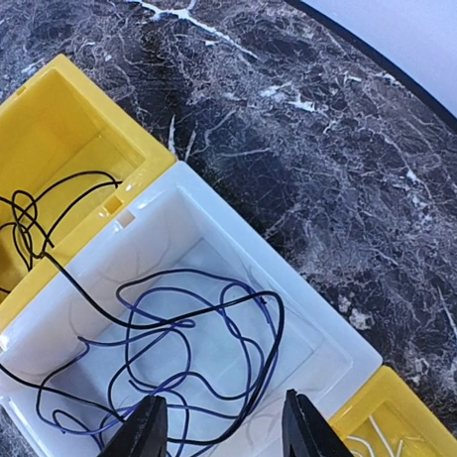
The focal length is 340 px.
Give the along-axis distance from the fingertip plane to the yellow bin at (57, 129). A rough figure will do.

Approximately 157 mm.

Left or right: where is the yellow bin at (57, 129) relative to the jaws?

Left.

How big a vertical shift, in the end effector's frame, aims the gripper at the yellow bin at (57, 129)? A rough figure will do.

Offset is 66 mm up.

